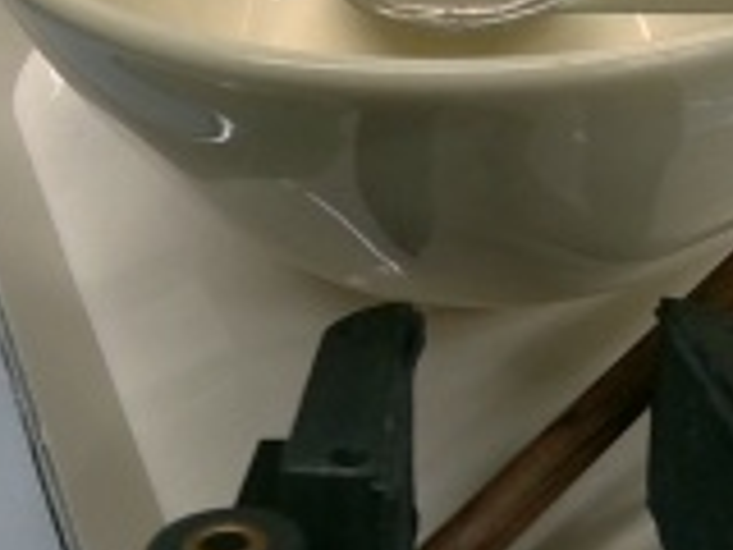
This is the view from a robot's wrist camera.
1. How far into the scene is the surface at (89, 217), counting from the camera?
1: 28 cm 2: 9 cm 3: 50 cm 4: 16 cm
4: 16 cm
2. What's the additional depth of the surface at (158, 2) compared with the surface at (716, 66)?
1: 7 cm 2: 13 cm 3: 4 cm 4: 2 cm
1: 7 cm
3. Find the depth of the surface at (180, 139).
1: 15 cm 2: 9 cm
2: 9 cm
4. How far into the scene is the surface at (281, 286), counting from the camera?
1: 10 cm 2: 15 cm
2: 15 cm
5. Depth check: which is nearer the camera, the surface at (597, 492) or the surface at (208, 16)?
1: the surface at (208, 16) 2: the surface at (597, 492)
2: the surface at (597, 492)
